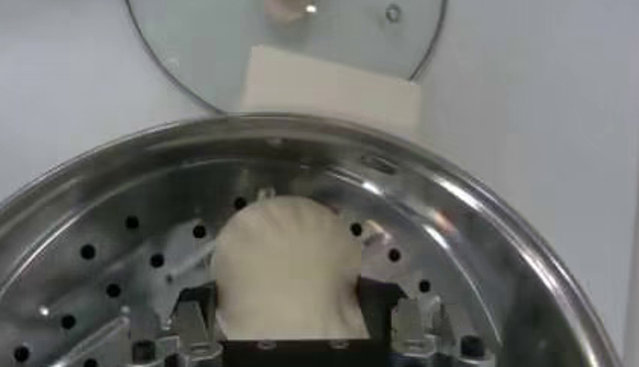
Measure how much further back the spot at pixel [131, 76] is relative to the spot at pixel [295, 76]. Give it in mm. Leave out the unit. 166
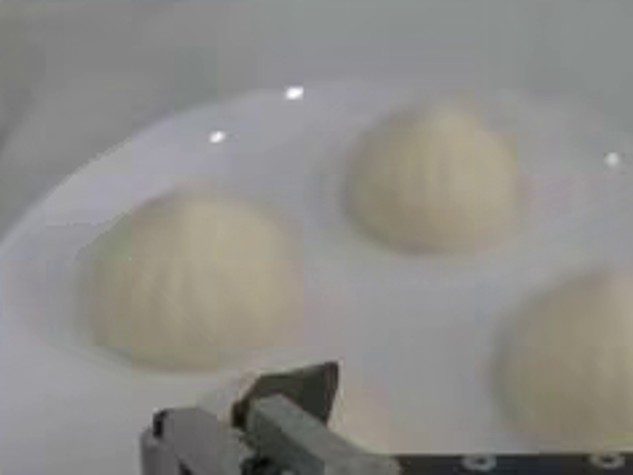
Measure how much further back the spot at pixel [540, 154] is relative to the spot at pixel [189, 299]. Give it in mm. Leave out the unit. 78
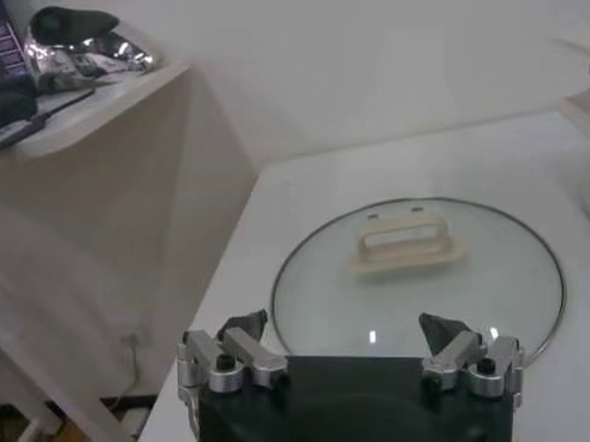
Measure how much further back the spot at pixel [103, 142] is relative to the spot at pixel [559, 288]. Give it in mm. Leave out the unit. 448
